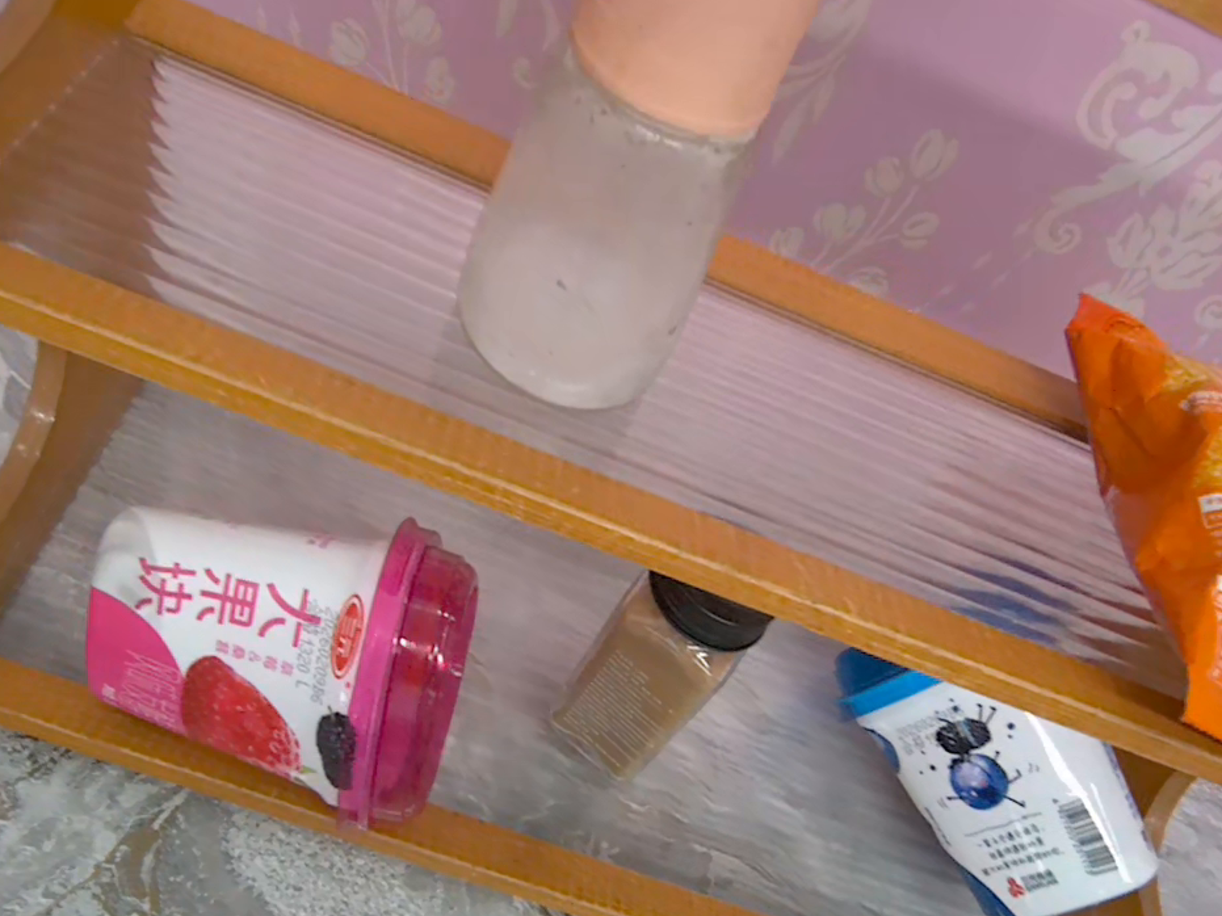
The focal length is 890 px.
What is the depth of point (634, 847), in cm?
35.8
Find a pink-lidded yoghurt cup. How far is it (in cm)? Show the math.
Position in the image: (285, 646)
Opposite edges: (89, 614), (460, 688)
Size in the image = sqrt((460 - 89)**2 + (688 - 614)**2) = 378 px
Physical size ~ 11.7 cm
Distance from the camera = focal length * physical size / size in the image = 890 * 11.7 / 378 = 27.5 cm
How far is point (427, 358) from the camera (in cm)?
24.9
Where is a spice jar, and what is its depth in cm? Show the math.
Position in the image: (679, 635)
Opposite edges: (601, 631), (701, 705)
Size in the image = sqrt((701 - 601)**2 + (705 - 631)**2) = 124 px
Physical size ~ 4.1 cm
Distance from the camera = focal length * physical size / size in the image = 890 * 4.1 / 124 = 29.4 cm
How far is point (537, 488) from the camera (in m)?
0.226
